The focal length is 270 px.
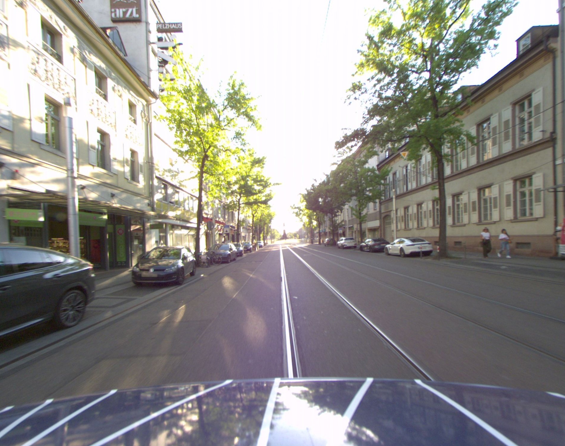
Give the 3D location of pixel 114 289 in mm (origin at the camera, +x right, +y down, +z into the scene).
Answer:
(-6290, 2486, 9921)

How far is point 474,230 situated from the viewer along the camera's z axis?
20.0 m

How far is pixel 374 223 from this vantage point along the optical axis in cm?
4100

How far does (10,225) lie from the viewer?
8916 millimetres

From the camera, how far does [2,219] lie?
28.1 ft

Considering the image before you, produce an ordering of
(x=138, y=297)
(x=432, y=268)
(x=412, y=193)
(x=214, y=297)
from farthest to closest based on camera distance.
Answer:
(x=412, y=193) > (x=432, y=268) > (x=138, y=297) > (x=214, y=297)

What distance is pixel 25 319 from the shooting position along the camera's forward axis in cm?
430

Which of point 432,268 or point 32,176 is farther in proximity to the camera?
point 432,268

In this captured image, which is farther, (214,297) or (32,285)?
(214,297)

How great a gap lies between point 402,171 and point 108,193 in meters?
28.9

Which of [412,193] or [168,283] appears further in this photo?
[412,193]

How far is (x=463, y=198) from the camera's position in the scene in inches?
845

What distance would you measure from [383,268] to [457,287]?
5468 millimetres

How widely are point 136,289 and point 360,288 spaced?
812cm

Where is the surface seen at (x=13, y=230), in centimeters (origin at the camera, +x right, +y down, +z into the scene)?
(-897, 27, 895)

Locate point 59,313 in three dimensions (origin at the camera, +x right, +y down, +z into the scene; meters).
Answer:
(-4.25, 1.73, 5.00)

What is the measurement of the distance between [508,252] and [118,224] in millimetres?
23926

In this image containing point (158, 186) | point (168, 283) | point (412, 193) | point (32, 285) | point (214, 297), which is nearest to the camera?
point (32, 285)

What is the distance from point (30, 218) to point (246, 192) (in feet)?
75.2

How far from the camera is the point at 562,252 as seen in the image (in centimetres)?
1317

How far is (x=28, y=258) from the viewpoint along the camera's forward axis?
4769 millimetres

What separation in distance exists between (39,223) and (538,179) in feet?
74.2

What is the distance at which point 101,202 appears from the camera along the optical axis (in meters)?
13.5
